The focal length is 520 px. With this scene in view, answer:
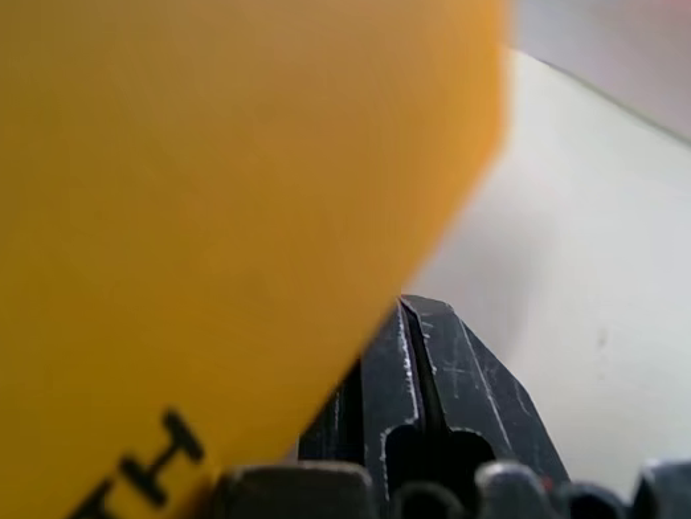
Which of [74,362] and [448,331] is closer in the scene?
[74,362]

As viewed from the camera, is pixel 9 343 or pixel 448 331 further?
pixel 448 331

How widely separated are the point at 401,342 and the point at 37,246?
4.6 cm

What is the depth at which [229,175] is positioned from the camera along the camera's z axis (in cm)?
6.4

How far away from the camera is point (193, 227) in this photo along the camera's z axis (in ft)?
0.202

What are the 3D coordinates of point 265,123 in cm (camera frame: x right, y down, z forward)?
(-1.0, -1.7, 6.7)

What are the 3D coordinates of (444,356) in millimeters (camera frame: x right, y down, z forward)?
(14, 14, 73)

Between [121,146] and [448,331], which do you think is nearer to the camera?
[121,146]

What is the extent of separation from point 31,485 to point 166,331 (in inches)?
0.79

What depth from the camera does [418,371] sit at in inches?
2.81

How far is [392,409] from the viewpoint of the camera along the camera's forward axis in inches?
2.54

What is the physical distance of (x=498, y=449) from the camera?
62 millimetres

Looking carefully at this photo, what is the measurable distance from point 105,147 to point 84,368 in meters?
0.023

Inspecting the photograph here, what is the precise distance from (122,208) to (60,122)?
10 mm

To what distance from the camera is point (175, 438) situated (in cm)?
6.1

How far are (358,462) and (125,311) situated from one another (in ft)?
0.104

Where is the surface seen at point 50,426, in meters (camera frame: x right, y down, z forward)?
(-0.030, 0.017, 0.053)

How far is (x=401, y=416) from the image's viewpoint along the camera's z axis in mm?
64

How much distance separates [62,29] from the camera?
5.0 cm

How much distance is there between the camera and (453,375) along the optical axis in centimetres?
7.0
